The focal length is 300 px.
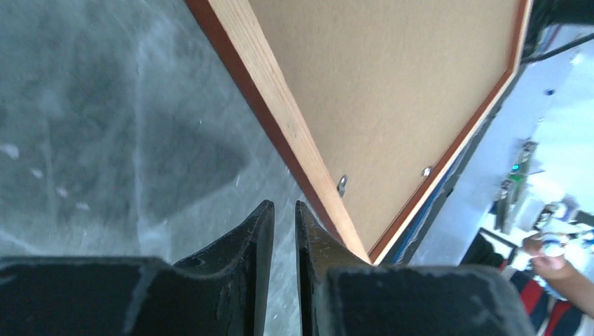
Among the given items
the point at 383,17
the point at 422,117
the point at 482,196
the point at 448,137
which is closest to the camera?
the point at 383,17

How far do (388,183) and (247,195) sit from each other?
15.1cm

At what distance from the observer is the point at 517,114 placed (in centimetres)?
57.1

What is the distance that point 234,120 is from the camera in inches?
5.82

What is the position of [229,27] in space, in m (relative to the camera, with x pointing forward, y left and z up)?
(0.109, 0.024, 0.051)

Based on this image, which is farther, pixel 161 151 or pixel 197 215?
pixel 197 215

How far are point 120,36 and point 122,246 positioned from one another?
87mm

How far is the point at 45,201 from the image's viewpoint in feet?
0.35

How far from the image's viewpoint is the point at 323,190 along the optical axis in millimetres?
190

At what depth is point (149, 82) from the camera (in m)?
0.12

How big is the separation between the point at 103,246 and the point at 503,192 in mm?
877

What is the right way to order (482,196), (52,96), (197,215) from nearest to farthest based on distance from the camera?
(52,96), (197,215), (482,196)

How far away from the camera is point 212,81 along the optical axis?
0.434 ft

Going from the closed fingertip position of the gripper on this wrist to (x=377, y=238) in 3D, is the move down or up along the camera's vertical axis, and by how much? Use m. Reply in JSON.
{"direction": "down", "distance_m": 0.051}

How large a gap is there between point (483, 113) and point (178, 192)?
365mm

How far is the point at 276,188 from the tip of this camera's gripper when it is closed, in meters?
0.04

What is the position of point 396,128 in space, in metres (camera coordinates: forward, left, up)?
(0.250, -0.083, 0.034)

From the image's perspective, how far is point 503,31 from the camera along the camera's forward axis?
1.067 feet

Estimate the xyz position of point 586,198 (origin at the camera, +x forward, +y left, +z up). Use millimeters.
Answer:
(1867, -1812, -178)

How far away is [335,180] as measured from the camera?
21.4 cm

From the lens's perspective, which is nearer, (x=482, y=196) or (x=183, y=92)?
(x=183, y=92)

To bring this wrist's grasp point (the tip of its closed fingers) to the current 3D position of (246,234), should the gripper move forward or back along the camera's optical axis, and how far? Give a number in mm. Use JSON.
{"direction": "back", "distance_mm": 52}

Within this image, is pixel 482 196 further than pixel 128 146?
Yes

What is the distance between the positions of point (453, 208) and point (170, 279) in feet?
1.77

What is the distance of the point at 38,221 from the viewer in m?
0.11

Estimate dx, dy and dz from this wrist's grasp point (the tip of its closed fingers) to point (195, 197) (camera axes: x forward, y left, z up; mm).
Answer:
(0, 44, 4)

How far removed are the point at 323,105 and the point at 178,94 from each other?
3.26 inches
